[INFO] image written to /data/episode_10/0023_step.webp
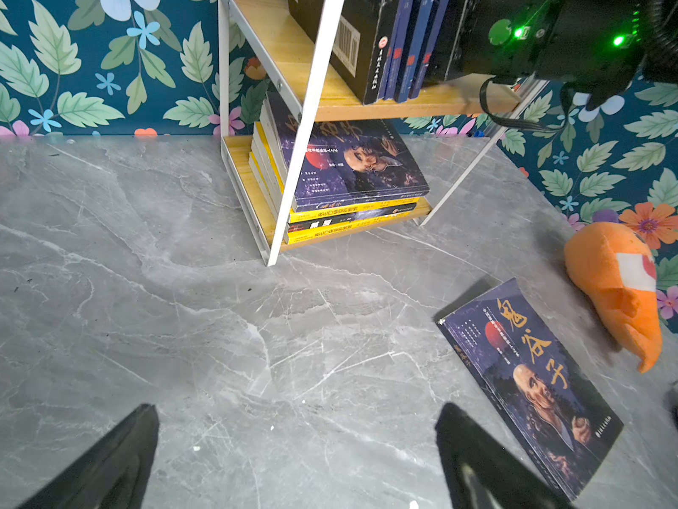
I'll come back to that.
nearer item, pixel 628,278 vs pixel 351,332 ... pixel 351,332
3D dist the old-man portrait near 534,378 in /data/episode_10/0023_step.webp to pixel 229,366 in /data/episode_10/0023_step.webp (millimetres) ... 387
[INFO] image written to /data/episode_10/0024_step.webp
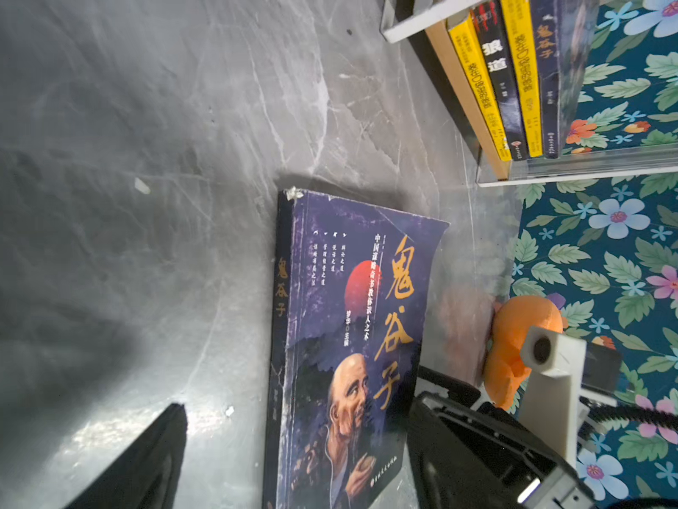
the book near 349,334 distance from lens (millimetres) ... 179
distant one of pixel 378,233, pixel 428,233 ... pixel 428,233
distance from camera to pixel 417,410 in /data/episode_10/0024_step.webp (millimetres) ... 92
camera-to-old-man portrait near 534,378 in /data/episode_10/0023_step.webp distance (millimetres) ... 407
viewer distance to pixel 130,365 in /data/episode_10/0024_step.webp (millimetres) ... 96
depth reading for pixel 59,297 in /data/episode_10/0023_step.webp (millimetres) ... 252
